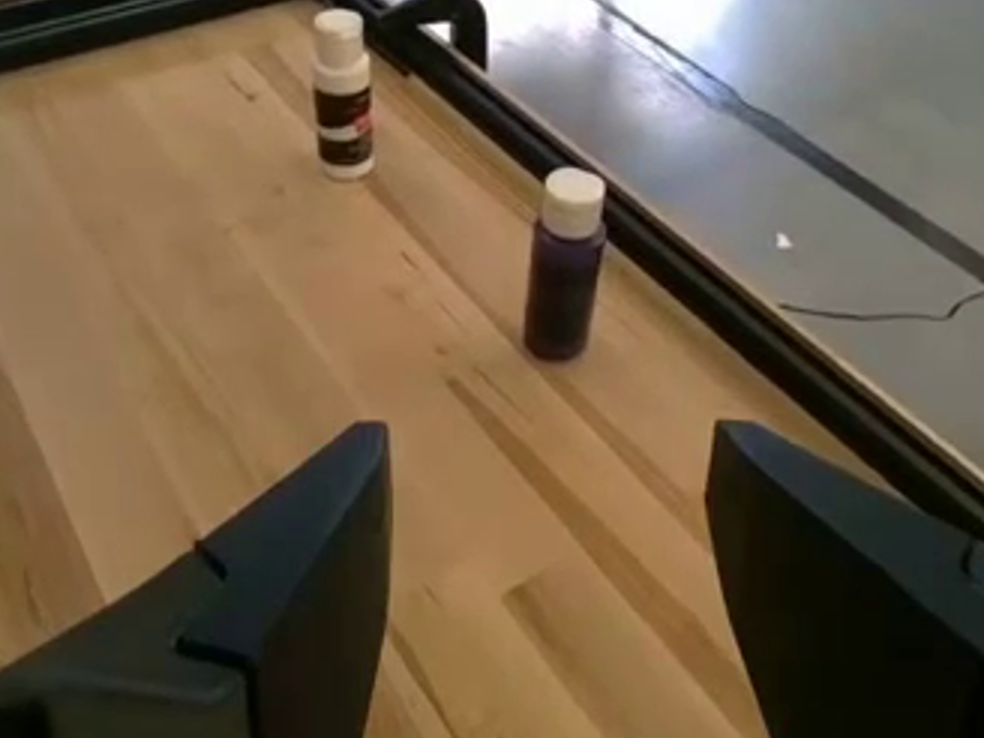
[request] Is the dark bottle at pixel 568,232 located at the right of the gripper, in this picture?
[A] Yes
[B] No
[reply] [A]
[request] Robot self-check: advance 17 cm in gripper direction; still short of the dark bottle at pixel 568,232?
[A] No
[B] Yes
[reply] [B]
